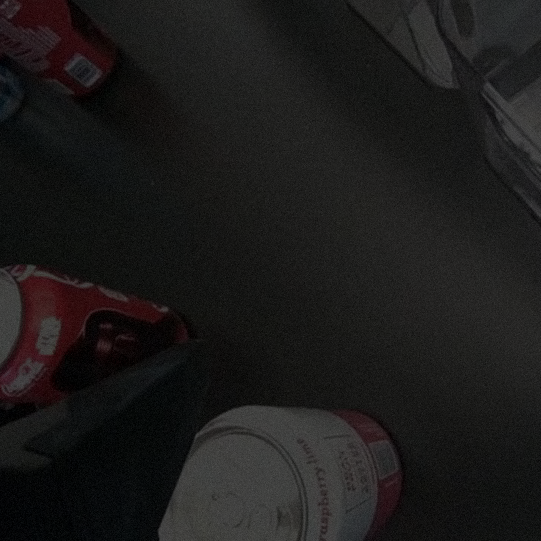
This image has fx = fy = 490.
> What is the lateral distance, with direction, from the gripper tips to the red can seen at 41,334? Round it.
Approximately 14 cm left.
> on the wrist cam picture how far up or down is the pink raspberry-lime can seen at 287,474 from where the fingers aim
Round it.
That's 6 cm down, gripper frame.
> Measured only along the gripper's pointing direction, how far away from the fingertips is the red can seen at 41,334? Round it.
The red can seen at 41,334: 10 cm.
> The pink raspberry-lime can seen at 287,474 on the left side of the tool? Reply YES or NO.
YES
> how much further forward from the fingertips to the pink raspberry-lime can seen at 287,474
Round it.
I'd say 3 cm.
